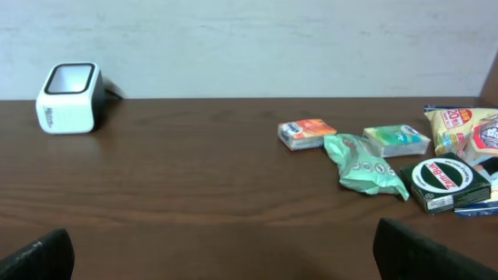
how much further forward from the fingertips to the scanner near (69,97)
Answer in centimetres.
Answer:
36.6 centimetres.
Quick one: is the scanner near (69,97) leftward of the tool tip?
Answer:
Yes.
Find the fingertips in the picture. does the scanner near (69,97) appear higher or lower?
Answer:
Higher.
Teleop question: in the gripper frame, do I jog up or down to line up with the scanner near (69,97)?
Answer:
Down.
